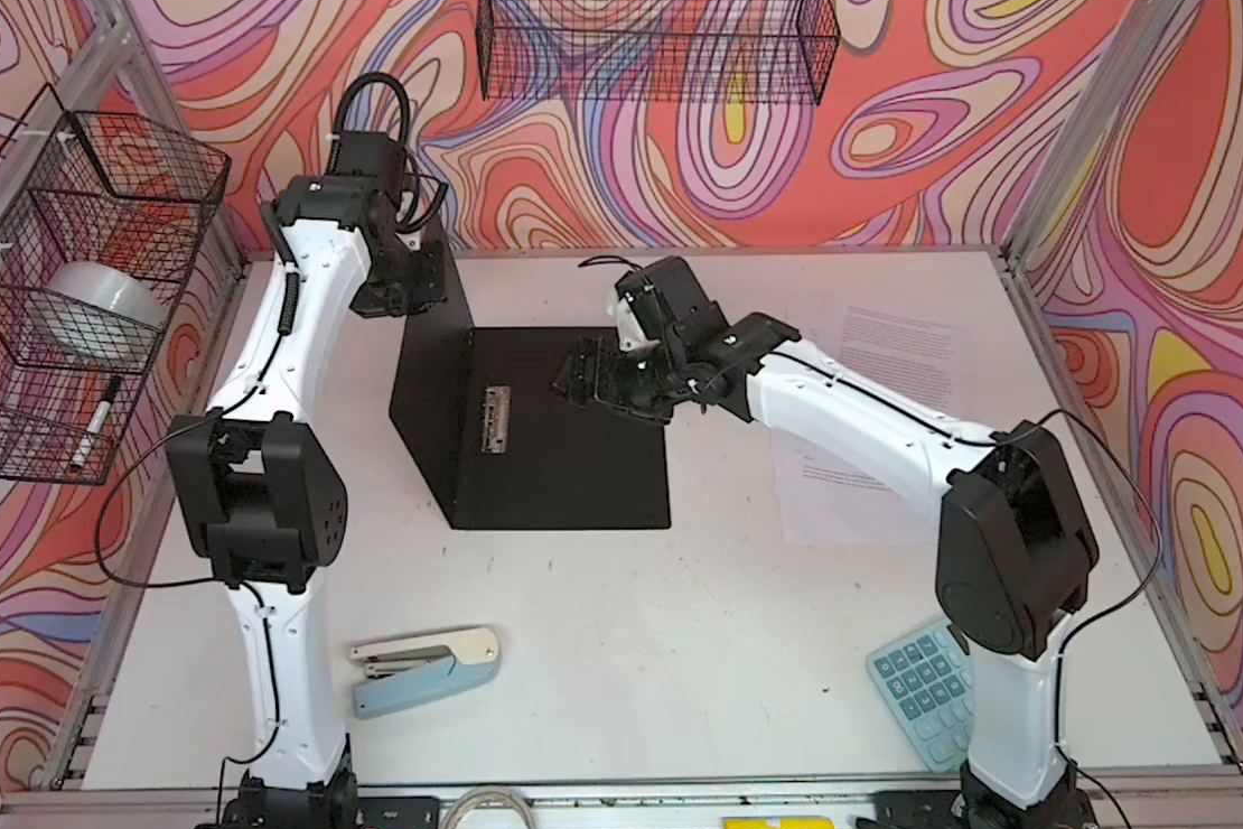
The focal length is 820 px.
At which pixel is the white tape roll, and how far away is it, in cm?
(114, 314), 71.3 cm
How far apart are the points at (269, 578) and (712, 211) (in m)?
0.854
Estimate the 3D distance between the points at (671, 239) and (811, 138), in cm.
25.8
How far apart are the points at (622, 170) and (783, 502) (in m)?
0.512
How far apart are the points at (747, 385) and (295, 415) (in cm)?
33.4
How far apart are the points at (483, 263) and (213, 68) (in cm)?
45.1
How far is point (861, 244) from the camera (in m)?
1.280
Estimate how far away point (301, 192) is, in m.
0.661
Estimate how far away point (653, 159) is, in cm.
117.0
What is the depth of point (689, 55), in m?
1.046
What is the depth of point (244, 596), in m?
0.575
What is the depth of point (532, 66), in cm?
105.9
